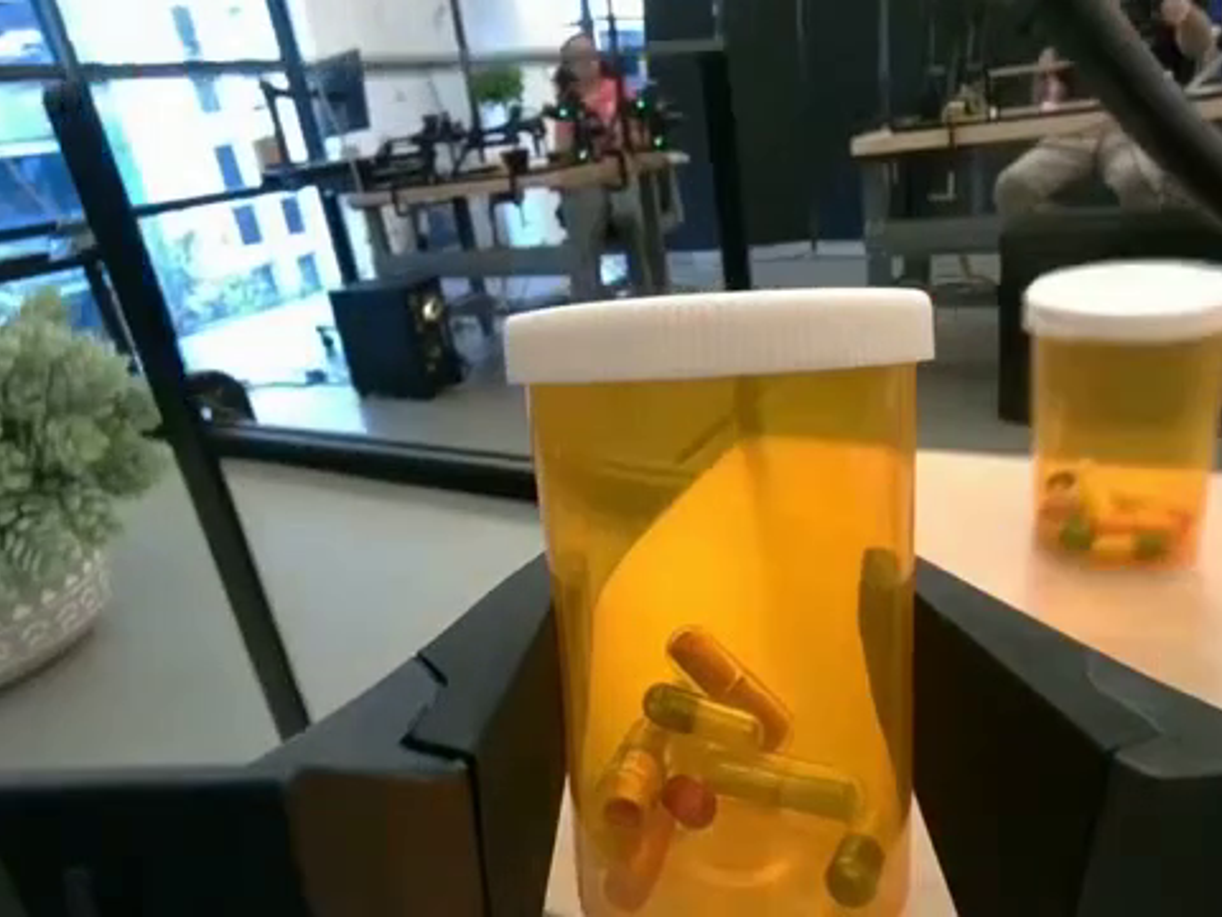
Estimate how far from the lens the white cap at (709, 334) is. Measure in centimetres. No need to be exact. Approx. 7 centimeters
I need the length of the white cap at (709, 334). Measure in centimetres. No need to be exact. Approx. 4 centimeters
